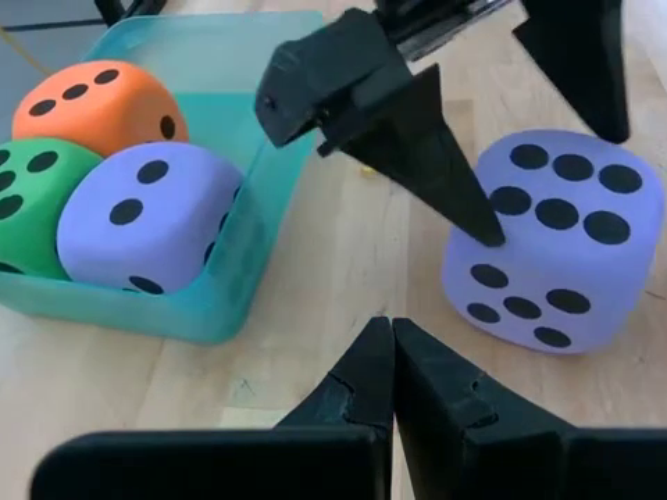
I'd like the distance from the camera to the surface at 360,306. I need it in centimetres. Roughly 26.0 cm
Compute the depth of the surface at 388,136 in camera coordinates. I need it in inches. Roughly 6.6 in
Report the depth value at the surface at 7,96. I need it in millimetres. Roughly 2250 mm
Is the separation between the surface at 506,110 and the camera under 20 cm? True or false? False
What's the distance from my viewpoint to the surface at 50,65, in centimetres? Roughly 236.5 cm
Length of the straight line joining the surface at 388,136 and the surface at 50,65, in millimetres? Roughly 2803 mm
